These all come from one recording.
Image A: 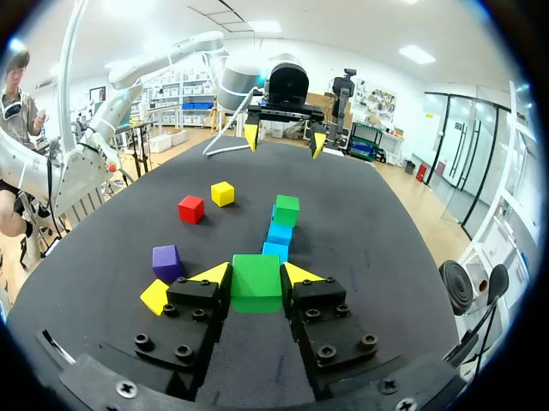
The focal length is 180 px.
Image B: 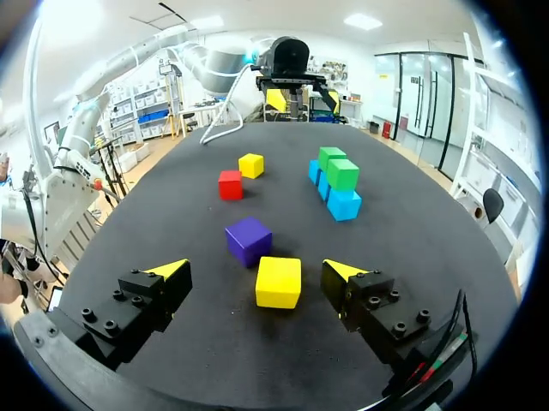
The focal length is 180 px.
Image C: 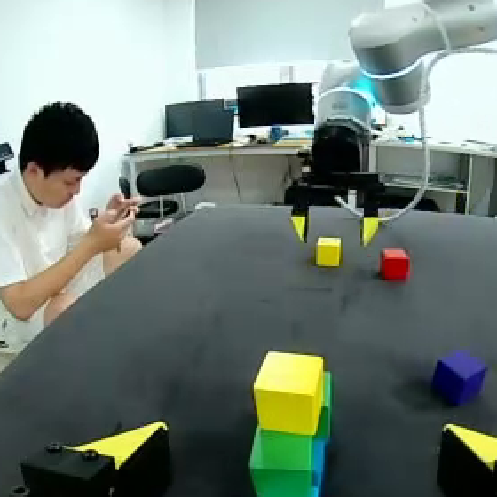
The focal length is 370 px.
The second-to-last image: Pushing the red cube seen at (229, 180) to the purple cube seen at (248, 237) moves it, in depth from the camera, closer
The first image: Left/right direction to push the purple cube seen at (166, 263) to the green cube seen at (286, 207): right.
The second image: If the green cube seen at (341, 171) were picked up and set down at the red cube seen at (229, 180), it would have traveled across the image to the left.
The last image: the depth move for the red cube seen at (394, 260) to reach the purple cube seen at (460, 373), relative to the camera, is closer
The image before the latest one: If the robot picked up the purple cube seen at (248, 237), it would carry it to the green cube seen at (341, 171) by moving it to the right in the frame.
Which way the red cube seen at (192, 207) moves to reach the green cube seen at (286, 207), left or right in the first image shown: right.
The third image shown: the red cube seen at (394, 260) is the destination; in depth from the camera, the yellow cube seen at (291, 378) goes farther
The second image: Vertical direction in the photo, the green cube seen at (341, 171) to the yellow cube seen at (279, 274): down.
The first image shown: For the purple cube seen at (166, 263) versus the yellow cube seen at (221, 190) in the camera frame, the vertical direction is down.
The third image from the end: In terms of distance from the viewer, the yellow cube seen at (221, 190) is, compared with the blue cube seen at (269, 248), farther.
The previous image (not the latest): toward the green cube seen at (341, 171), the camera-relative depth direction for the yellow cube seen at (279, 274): farther
